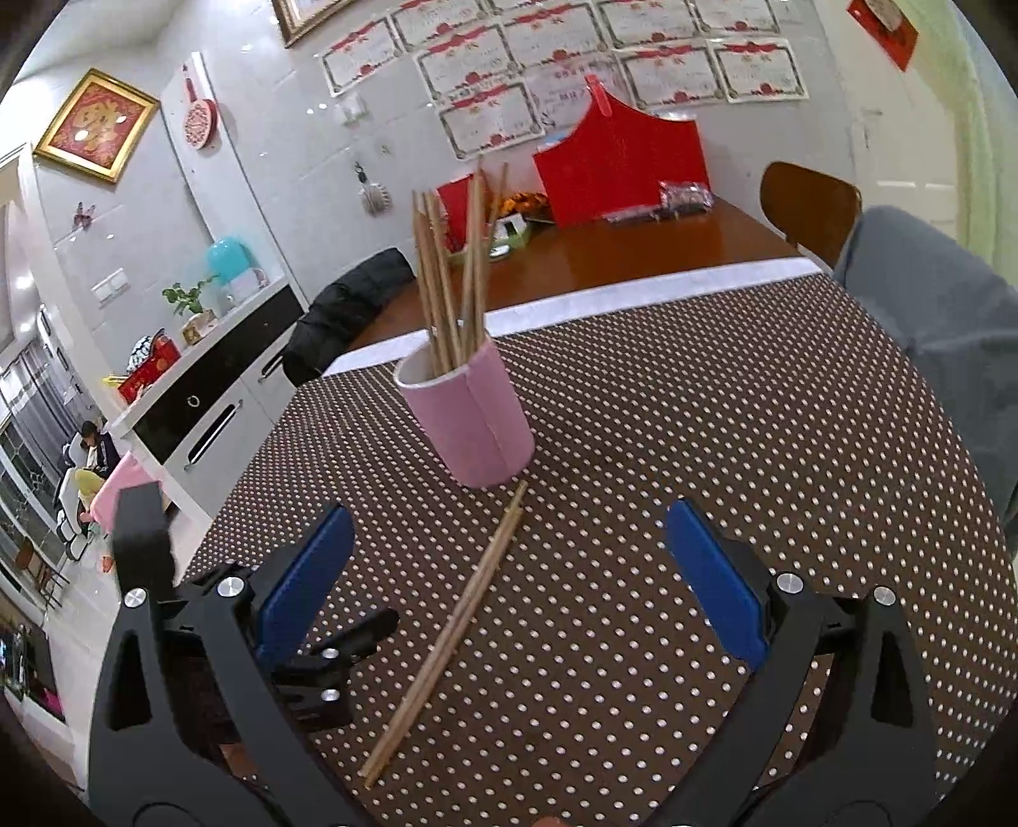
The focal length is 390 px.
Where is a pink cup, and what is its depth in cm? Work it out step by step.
Position in the image: (471, 417)
Edges: (425, 432), (513, 388)
Size in the image = √((513 - 425)² + (432 - 388)²) = 98 px
Real size ≈ 7.6 cm
Depth = focal length · real size / size in the image = 390 · 7.6 / 98 = 30.2 cm
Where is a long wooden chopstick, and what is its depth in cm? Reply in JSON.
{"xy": [457, 624], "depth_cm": 22.3}
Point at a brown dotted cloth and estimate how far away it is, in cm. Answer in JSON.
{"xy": [768, 403], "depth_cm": 27.2}
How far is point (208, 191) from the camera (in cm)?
112.4
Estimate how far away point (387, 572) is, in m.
0.28
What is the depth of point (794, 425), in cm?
24.4
